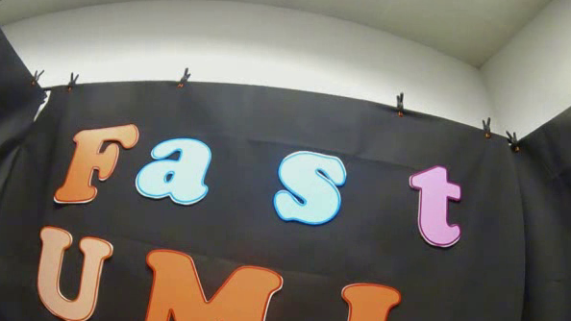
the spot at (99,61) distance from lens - 195.0 cm
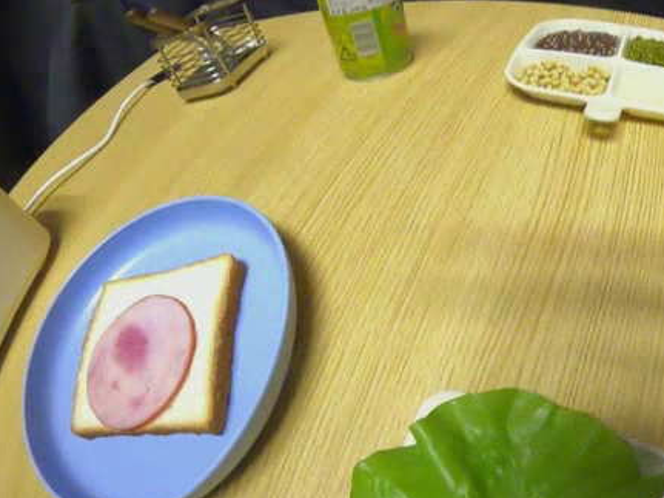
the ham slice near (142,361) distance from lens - 26.4 cm
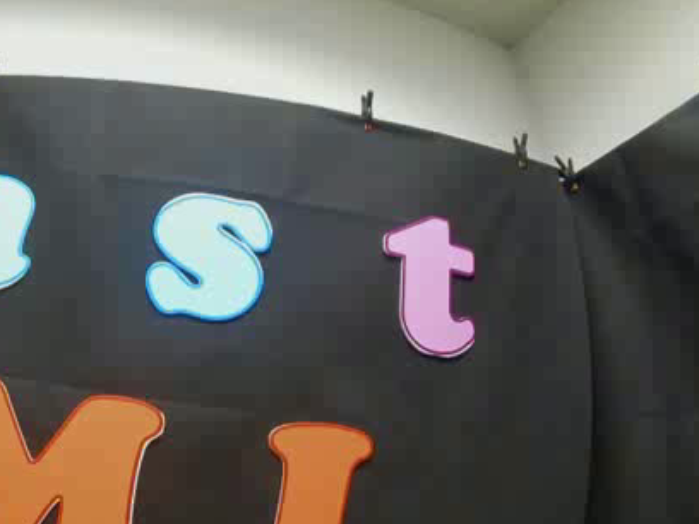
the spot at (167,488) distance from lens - 68.4 cm
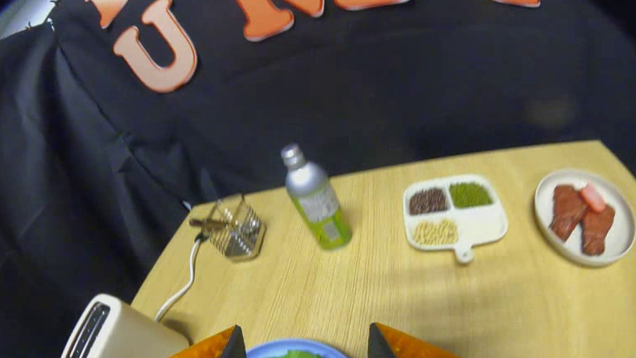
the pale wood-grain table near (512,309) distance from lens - 22.0 cm
